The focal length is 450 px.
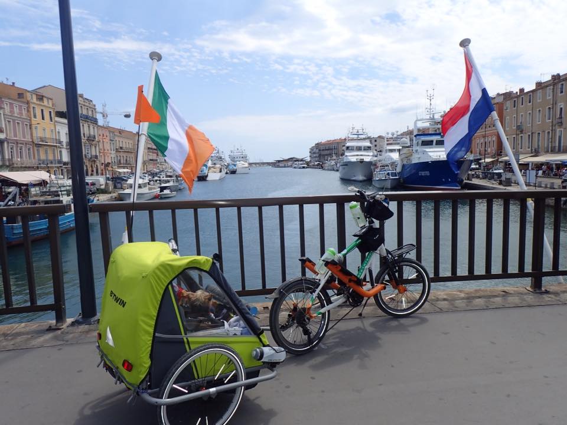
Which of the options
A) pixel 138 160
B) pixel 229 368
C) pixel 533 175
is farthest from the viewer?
pixel 533 175

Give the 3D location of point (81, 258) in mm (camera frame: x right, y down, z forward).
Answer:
(-1831, 420, 4062)

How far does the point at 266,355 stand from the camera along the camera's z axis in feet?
8.56

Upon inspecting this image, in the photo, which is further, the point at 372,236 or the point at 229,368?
the point at 372,236

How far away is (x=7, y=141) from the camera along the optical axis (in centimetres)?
5122

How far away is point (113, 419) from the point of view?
2557 millimetres

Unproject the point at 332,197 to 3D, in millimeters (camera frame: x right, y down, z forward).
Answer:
(486, -148, 4422)

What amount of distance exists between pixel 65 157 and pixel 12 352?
7065 cm

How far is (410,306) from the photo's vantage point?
413 cm

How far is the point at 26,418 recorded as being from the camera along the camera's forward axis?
102 inches

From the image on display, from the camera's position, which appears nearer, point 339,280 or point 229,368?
point 229,368

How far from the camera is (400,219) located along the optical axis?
4.66 m

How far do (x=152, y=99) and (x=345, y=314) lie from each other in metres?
2.89

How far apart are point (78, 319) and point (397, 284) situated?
2.96 meters

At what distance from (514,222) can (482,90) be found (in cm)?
2045

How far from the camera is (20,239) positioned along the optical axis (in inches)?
997

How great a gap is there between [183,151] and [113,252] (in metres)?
2.08

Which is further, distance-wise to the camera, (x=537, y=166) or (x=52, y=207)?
(x=537, y=166)

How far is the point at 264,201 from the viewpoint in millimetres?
4324

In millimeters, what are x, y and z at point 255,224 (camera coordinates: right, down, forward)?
(-1478, 607, 23641)

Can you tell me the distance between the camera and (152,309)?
2.29m

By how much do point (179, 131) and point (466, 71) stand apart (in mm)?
3764

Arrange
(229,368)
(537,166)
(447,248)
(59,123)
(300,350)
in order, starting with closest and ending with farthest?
(229,368), (300,350), (447,248), (537,166), (59,123)
